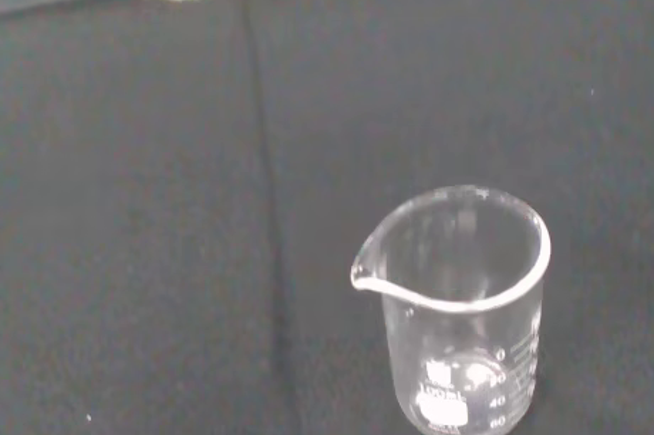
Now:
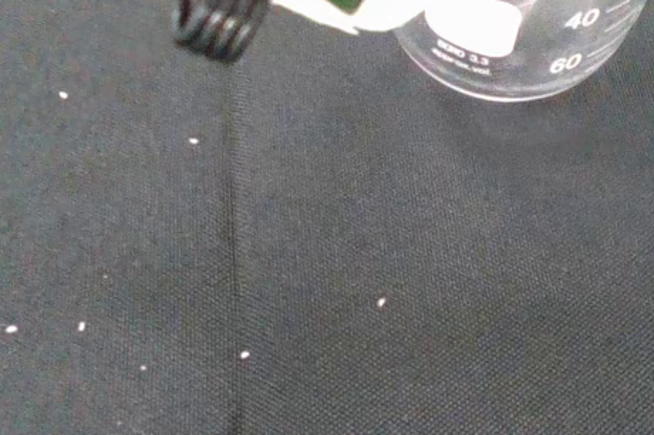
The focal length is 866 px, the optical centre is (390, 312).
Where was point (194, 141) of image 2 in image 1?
out of view
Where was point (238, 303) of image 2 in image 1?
out of view
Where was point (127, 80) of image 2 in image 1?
[240, 434]
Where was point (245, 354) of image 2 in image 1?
out of view
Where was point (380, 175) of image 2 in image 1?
out of view
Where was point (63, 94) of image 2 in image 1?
out of view
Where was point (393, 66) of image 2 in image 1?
[392, 412]
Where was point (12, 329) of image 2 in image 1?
out of view
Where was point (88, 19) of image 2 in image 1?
[215, 400]
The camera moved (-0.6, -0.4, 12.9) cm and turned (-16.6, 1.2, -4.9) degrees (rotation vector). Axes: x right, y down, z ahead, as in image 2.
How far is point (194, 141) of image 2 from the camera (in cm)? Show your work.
Same point in image 1: out of view, so can't triangulate
Depth ~ 17.6 cm
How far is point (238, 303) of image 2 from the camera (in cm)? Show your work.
Same point in image 1: out of view, so can't triangulate
Depth ~ 16.1 cm
